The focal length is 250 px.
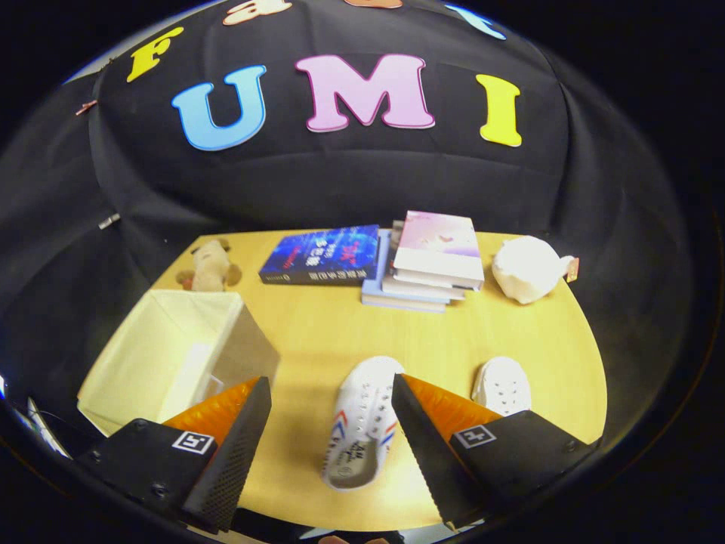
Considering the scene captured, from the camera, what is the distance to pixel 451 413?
9.1cm

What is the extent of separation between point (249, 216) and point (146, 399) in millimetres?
741

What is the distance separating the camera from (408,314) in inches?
18.20

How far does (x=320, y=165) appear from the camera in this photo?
67.3cm

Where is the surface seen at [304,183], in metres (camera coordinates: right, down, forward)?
(-0.172, -0.319, 0.713)

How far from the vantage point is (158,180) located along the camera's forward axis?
668 millimetres

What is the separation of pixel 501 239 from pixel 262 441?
0.828 meters

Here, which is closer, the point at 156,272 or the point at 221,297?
the point at 221,297

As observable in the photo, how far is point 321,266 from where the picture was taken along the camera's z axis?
50.3 centimetres

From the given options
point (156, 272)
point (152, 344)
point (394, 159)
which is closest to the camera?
point (152, 344)

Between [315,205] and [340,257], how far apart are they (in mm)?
346

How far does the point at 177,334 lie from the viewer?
0.345 meters

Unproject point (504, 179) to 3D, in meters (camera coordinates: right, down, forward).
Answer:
(0.481, -0.353, 0.676)

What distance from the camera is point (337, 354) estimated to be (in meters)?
0.392

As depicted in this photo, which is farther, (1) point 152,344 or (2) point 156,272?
(2) point 156,272

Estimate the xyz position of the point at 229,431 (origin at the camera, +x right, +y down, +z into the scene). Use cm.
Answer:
(-5.2, 7.4, 6.9)

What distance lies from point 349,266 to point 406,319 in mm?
162

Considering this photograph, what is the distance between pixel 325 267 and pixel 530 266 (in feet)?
1.367

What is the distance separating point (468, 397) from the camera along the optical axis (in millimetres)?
309

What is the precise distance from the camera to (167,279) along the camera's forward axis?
62.5 cm

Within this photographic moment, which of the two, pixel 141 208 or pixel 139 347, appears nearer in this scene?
pixel 139 347

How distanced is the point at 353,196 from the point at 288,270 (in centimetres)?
37.8

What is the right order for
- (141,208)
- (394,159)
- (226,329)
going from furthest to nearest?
(141,208), (394,159), (226,329)
